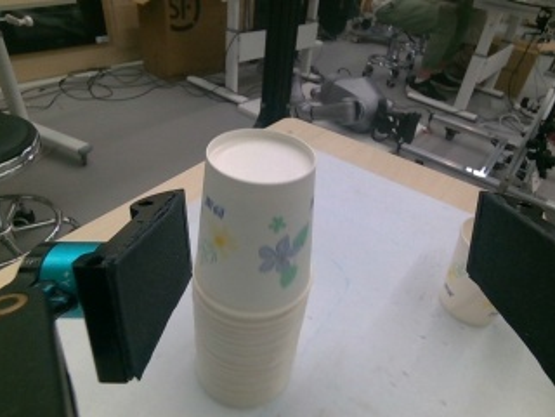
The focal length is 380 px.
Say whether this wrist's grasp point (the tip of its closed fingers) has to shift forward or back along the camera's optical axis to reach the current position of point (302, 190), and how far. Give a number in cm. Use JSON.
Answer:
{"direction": "forward", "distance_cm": 6.9}

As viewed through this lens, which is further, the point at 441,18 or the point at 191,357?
the point at 441,18

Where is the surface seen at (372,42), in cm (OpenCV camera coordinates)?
(91.3, -159.6, 357.0)

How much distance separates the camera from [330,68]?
2825 millimetres

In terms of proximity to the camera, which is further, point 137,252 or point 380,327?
point 380,327

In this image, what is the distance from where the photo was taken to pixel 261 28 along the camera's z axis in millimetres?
2146

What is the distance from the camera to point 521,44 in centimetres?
263.5

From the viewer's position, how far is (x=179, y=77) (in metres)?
2.42

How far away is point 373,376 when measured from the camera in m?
0.29

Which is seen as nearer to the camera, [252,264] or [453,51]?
[252,264]

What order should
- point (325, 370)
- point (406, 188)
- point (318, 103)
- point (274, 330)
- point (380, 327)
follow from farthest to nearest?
1. point (318, 103)
2. point (406, 188)
3. point (380, 327)
4. point (325, 370)
5. point (274, 330)

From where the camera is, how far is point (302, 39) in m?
2.43

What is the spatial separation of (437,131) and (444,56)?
0.70 meters

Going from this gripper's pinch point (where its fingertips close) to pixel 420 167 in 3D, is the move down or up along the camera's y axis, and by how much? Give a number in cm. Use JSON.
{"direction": "up", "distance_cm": 7.3}

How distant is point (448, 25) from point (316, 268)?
8.481ft

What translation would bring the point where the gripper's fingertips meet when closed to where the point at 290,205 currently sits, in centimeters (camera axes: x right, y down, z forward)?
(-0.9, -0.9, 6.7)

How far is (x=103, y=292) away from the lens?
69 mm

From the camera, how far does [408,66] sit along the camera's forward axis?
2.94 metres

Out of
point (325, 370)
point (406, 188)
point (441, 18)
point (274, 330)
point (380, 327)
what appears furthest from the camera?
point (441, 18)

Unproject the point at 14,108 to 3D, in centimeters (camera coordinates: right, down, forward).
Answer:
(-107.6, -41.0, 159.1)

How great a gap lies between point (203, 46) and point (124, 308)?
8.533ft

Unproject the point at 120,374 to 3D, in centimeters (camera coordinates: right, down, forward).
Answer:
(-3.0, 3.2, 7.3)

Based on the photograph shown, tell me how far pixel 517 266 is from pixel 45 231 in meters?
1.36

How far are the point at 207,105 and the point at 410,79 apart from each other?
4.972 feet

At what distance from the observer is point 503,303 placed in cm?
8.9

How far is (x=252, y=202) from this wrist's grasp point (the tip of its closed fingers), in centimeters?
6.9

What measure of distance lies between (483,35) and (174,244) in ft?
8.66
